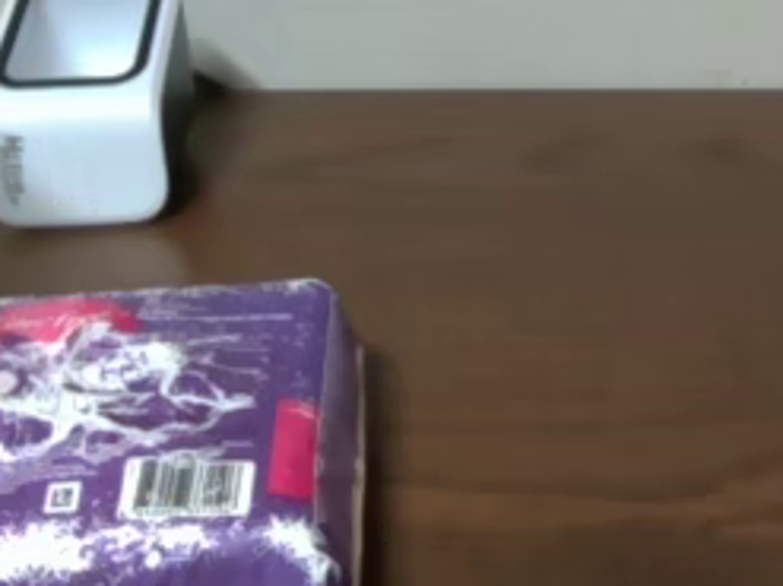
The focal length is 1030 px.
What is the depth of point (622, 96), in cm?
59.9
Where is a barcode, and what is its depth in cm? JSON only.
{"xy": [175, 489], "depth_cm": 25.4}
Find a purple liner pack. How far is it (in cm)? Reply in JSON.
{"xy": [128, 448], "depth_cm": 26.4}
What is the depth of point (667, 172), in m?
0.52
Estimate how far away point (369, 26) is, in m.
0.59
